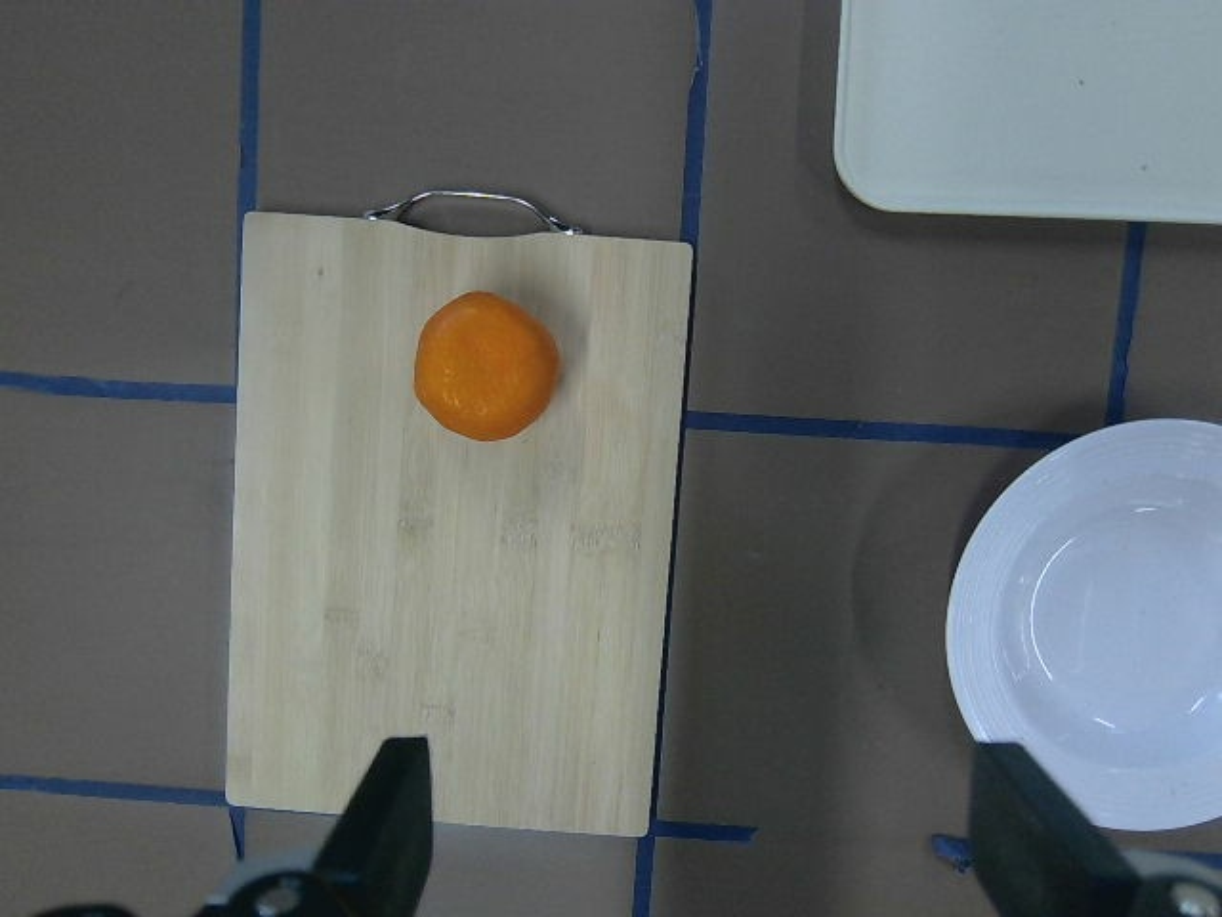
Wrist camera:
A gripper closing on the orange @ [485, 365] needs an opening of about 7 centimeters.
